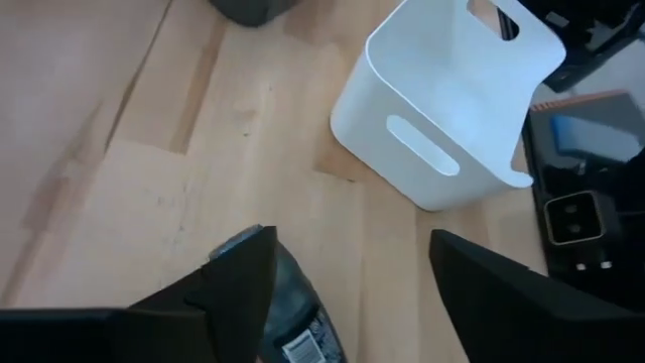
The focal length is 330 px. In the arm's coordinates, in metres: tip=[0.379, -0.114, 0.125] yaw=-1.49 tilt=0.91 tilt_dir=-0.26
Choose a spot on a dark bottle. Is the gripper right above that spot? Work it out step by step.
Dark bottle: at (300, 341)
Going straight down, the gripper lands at: (289, 282)
Offset right in the picture ≈ 0.009 m
Offset up in the picture ≈ -0.027 m
Picture right, in the arm's axes = (cos(yaw), sin(yaw)) = (cos(-1.49), sin(-1.49)) = (0.081, -0.997)
Picture up, in the arm's axes = (-sin(yaw), cos(yaw)) = (0.997, 0.081)
Move = offset right × picture right + offset up × picture up = 0.009 × (0.081, -0.997) + (-0.027) × (0.997, 0.081) = (-0.026, -0.011) m
New position = tip + move = (0.379, -0.114) + (-0.026, -0.011) = (0.353, -0.125) m
Distance to move = √((-0.026)² + (-0.011)²) = 0.028 m
Lined up (within 0.02 m)? 0.028 ≥ 0.02, so no
